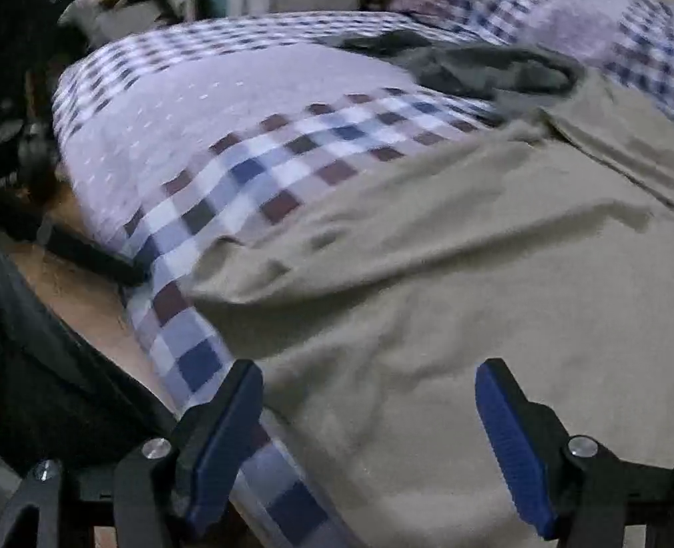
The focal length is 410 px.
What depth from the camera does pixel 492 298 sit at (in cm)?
19.7

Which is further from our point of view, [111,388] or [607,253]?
[111,388]

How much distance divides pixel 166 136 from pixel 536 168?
324 mm

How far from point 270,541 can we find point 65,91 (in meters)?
0.729

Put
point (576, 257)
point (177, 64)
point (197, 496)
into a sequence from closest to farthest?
point (197, 496) < point (576, 257) < point (177, 64)

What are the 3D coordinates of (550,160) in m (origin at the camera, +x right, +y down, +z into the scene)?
(0.187, -0.100, 0.320)

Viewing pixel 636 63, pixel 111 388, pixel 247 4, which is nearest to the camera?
pixel 111 388

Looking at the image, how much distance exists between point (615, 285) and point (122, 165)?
1.368 ft

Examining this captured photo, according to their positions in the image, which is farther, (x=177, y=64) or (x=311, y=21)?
(x=311, y=21)

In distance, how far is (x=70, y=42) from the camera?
103.0 cm

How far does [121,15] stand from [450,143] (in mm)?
1417

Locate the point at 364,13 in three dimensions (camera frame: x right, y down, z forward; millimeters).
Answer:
(56, -648, 883)

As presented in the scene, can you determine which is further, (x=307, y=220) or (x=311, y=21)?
(x=311, y=21)

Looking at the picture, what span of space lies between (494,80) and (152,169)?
43.4cm

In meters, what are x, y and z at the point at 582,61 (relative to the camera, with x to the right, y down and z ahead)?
(0.529, -0.464, 0.697)

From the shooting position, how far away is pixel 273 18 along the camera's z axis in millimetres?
728

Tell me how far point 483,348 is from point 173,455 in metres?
0.146

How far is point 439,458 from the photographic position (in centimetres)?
15.1

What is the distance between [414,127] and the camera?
343 millimetres

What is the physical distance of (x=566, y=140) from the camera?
394mm

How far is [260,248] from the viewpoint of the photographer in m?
0.226

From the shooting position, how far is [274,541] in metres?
0.169

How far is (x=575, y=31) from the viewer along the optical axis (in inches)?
27.24
